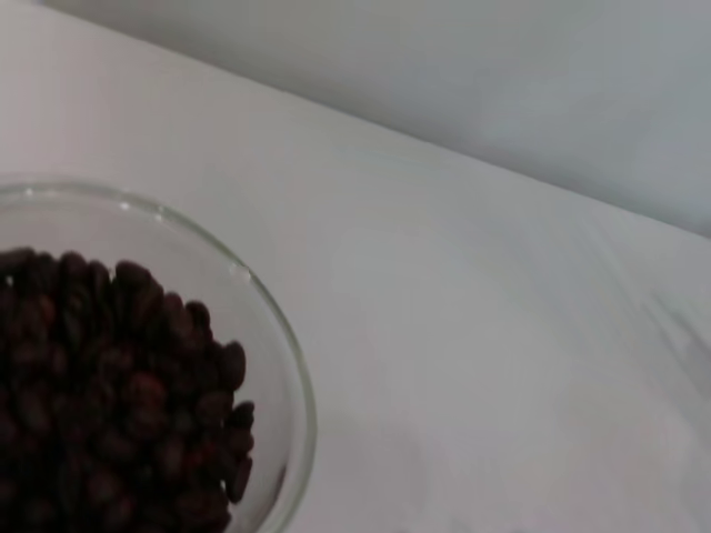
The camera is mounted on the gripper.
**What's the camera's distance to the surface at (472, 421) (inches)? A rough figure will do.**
That's 13 inches.

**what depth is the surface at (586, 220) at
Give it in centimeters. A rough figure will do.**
About 60 centimeters from the camera.

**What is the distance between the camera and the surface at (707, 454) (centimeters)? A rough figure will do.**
Approximately 47 centimeters.

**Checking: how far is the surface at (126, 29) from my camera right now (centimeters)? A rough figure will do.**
Somewhere near 34 centimeters.

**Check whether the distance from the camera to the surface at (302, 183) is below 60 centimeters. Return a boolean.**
True

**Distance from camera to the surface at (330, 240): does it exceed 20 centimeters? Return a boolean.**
True

